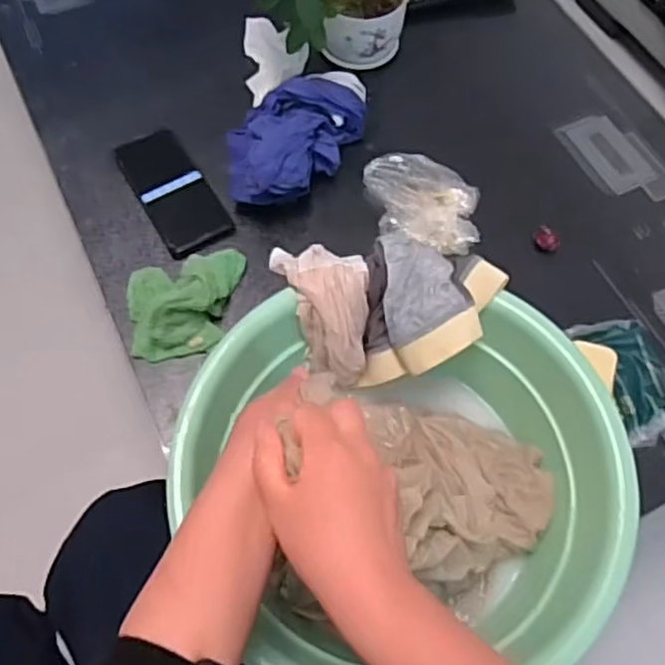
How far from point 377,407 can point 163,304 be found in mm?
231

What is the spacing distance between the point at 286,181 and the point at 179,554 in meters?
0.45

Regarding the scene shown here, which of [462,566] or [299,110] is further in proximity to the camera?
[299,110]

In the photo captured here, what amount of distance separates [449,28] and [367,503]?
73.1cm

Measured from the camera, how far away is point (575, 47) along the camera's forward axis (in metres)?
0.87

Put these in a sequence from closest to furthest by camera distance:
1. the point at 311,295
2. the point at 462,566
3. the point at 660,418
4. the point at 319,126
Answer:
1. the point at 462,566
2. the point at 311,295
3. the point at 660,418
4. the point at 319,126

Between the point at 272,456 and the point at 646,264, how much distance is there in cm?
55.0

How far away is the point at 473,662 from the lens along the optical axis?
33.3 cm

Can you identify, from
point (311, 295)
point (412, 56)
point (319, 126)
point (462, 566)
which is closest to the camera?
point (462, 566)

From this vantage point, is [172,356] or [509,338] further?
[172,356]

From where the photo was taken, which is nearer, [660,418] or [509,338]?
[509,338]

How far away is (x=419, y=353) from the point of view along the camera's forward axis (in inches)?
23.04

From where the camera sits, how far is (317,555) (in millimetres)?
359

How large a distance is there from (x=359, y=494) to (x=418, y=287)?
9.65 inches

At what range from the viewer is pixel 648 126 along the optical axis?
82.4cm

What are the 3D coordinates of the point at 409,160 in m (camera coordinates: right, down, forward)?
(0.087, -0.194, 0.781)

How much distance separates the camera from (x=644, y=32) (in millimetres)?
1359

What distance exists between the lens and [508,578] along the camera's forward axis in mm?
595

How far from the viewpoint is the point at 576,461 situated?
1.851 feet

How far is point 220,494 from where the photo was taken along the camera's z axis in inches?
15.31

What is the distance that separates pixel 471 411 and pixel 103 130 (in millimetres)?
541

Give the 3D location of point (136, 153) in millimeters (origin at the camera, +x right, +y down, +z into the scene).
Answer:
(-225, -205, 794)

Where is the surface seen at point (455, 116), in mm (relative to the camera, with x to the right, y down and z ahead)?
(155, -272, 873)
